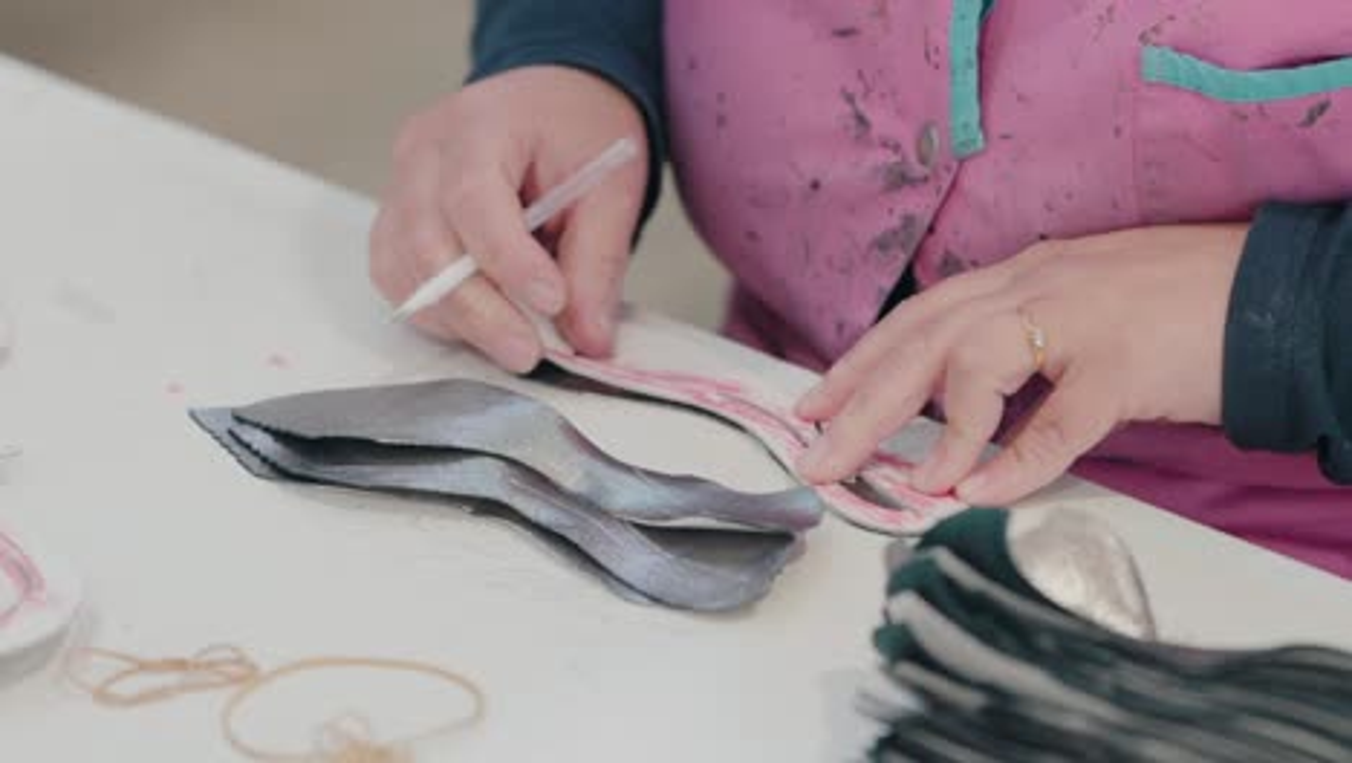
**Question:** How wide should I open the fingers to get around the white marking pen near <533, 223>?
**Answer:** About 0.3 inches.

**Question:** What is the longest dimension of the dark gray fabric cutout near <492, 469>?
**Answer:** 7.2 inches, roughly.

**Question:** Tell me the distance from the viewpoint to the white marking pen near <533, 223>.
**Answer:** 40.3 inches, roughly.

